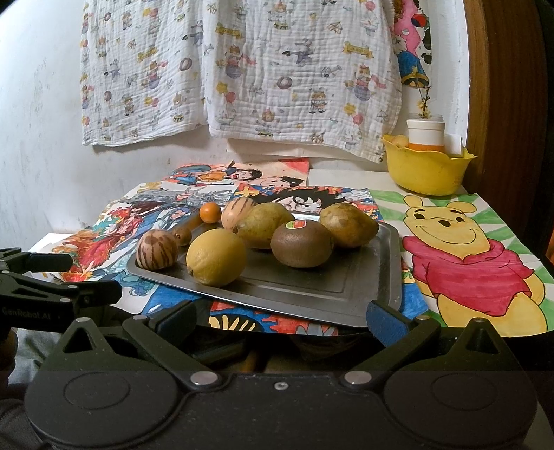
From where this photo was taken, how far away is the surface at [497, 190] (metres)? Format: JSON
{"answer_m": 0.443}

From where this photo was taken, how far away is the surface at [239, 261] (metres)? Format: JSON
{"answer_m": 0.244}

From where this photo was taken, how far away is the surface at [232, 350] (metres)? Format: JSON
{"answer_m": 0.197}

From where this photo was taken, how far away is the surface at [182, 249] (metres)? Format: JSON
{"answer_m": 0.331}

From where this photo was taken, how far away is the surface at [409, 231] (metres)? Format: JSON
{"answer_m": 0.353}

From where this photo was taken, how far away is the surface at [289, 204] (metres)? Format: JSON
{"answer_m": 0.454}

